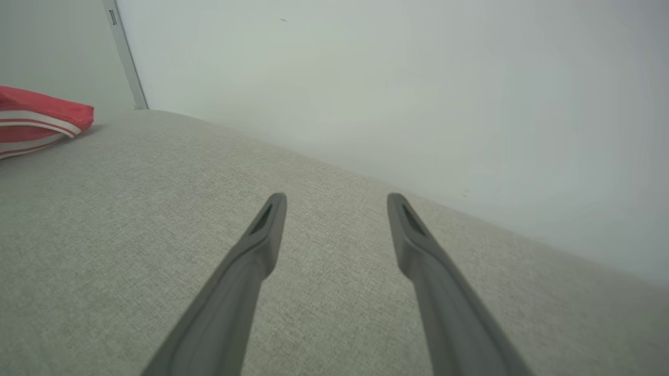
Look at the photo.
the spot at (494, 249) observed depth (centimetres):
23
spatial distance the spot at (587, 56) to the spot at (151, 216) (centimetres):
49
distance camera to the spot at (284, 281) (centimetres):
18
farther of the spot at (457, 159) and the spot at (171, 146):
spot at (457, 159)
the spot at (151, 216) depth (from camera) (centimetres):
22
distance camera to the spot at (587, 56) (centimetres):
27
